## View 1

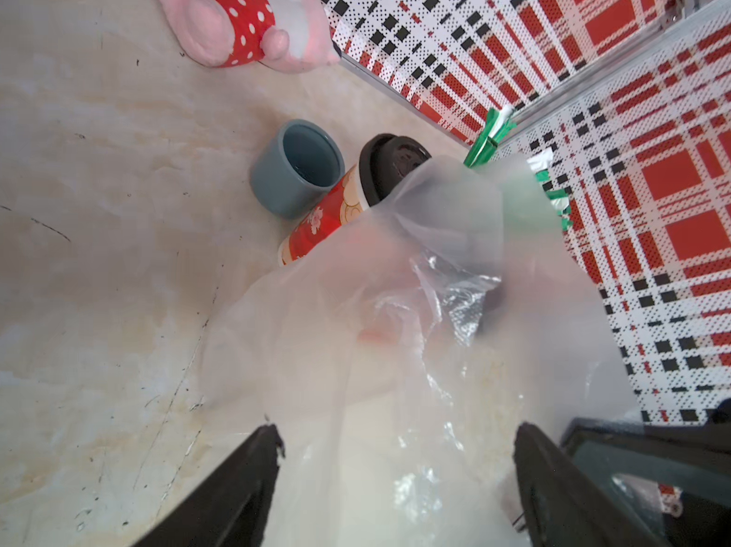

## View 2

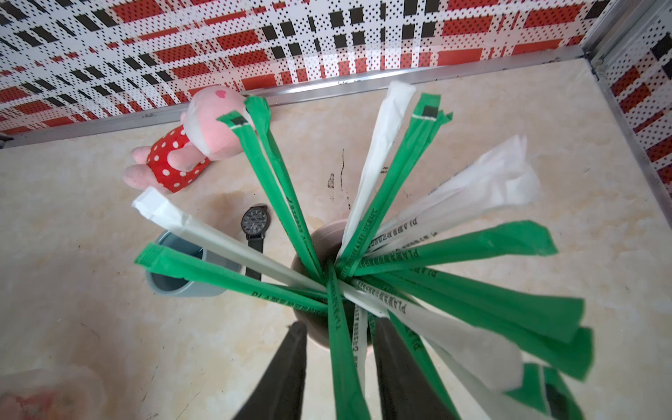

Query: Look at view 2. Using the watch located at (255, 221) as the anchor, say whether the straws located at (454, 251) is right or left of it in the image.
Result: Right.
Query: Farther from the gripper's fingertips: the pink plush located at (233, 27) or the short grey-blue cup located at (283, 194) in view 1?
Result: The pink plush.
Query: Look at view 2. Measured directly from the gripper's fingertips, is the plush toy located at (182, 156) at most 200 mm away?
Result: No.
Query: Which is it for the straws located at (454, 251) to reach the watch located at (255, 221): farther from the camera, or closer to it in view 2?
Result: Farther.
